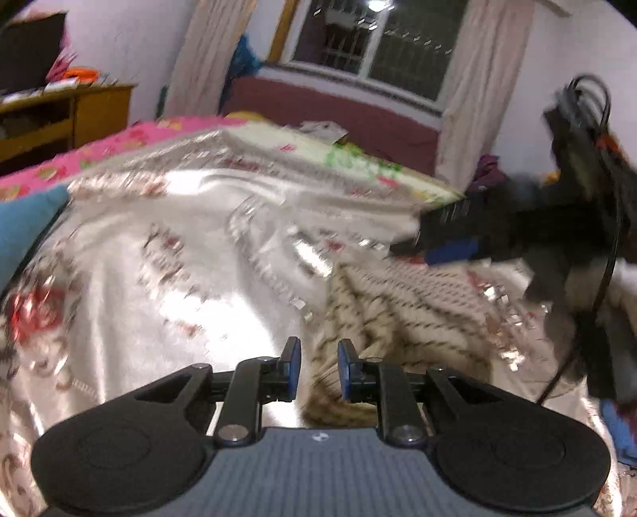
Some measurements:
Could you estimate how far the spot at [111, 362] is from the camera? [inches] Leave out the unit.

7

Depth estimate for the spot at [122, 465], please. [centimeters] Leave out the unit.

4

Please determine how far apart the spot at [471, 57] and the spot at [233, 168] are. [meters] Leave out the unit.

2.01

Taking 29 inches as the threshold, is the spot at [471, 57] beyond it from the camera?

yes

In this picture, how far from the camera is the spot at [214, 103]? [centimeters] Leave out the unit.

182

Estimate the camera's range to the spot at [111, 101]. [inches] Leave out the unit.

35

